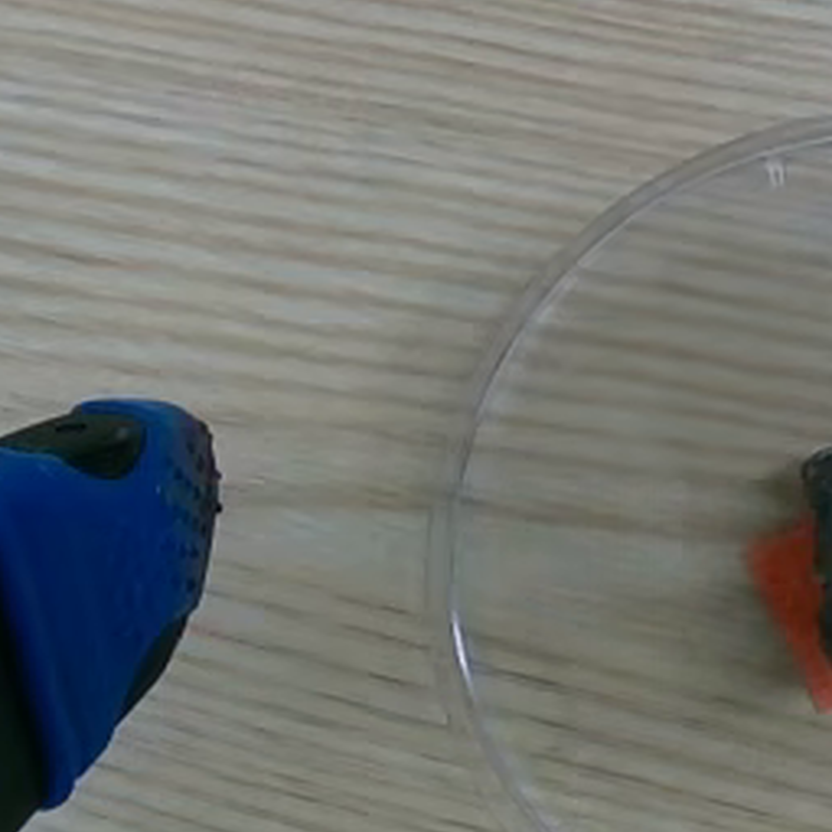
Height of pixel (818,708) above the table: 0 mm
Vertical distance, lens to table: 138 mm
